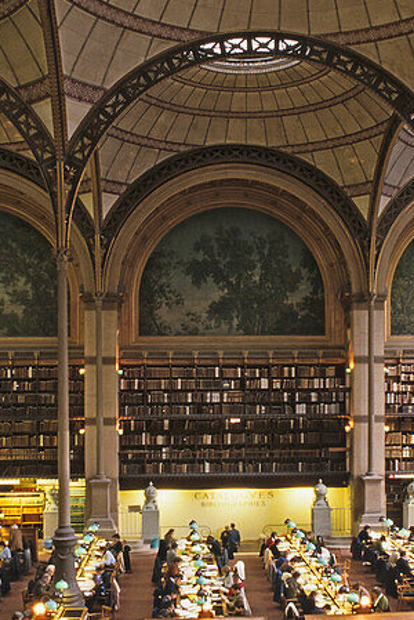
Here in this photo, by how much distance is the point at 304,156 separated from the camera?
2632cm

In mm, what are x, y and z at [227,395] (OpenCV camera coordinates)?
(640, 2733, 27142)

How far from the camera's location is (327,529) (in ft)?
84.1

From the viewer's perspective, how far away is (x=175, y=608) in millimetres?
15533

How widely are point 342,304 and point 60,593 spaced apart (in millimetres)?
14054

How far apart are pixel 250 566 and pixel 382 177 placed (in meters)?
11.8

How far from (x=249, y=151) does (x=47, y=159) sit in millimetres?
8677

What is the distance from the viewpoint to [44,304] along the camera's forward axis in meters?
28.2

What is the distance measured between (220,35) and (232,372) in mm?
11195

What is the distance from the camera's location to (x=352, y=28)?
1930 cm

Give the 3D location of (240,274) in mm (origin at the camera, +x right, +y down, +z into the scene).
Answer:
(1096, -1101, 27835)

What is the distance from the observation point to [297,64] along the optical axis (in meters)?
23.3

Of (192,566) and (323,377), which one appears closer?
(192,566)

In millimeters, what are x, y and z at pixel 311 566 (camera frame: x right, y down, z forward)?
(2345, 5783, 18982)

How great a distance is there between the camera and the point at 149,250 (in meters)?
27.7

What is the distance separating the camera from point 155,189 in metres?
26.8

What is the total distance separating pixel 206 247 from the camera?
91.5ft

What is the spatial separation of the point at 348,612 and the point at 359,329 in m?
12.6

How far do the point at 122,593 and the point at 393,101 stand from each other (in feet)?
43.6

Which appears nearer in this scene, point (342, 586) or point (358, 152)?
point (342, 586)
